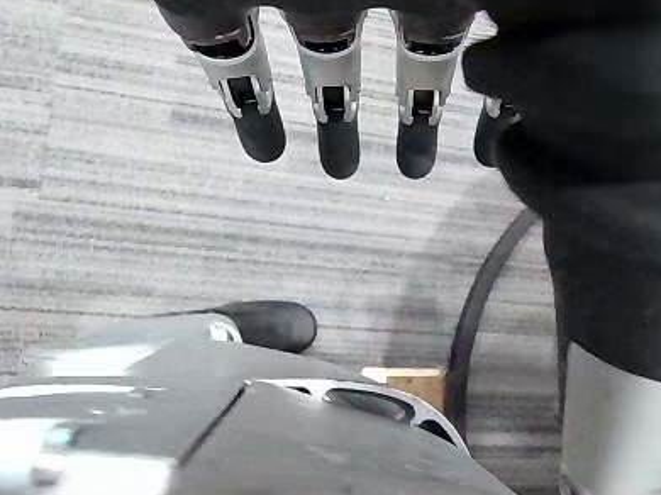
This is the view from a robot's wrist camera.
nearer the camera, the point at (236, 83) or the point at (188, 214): The point at (236, 83).
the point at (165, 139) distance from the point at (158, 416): 53.0 centimetres.
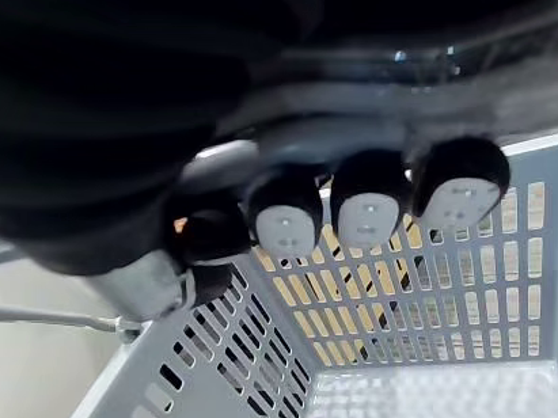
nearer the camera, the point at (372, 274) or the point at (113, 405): The point at (113, 405).
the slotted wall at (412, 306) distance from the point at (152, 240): 27.8 centimetres.
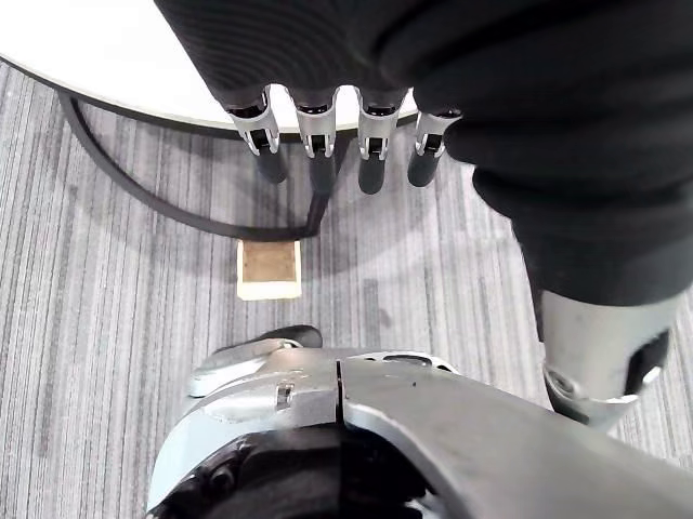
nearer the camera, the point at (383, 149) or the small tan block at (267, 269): The point at (383, 149).
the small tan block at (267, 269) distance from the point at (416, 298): 28.0 centimetres.
